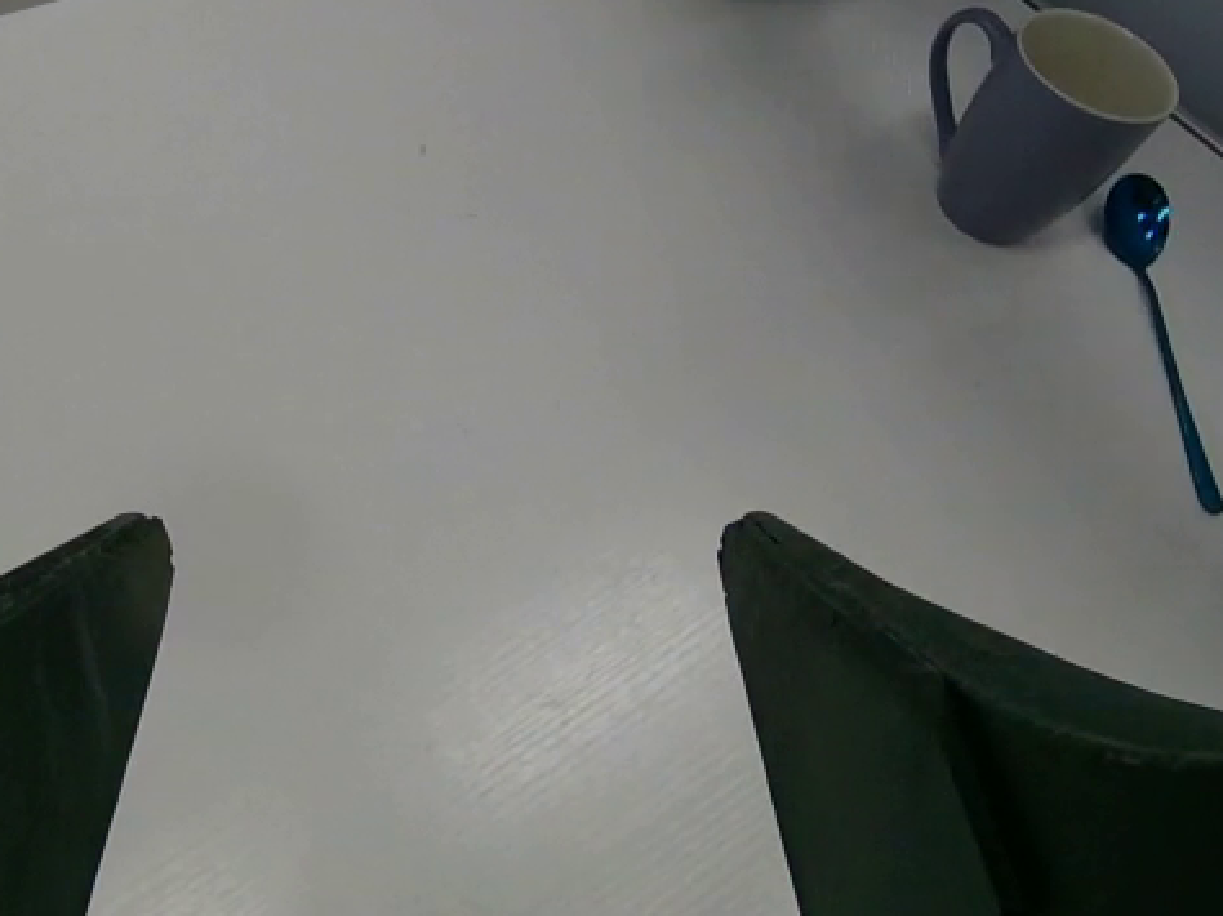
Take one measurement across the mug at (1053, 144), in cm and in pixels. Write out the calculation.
Real size ≈ 10.6 cm
Endpoints: (1053, 11), (1053, 220)
Size in the image = 220 - 11 = 209 px
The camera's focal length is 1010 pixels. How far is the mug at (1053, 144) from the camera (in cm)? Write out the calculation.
Distance from the camera = focal length * real size / size in the image = 1010 * 10.6 / 209 = 51.2 cm
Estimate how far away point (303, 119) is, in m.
0.538
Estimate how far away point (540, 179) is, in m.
0.536
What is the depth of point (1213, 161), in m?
0.629
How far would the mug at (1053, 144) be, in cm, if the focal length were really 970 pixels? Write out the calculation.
Distance from the camera = focal length * real size / size in the image = 970 * 10.6 / 209 = 49.2 cm
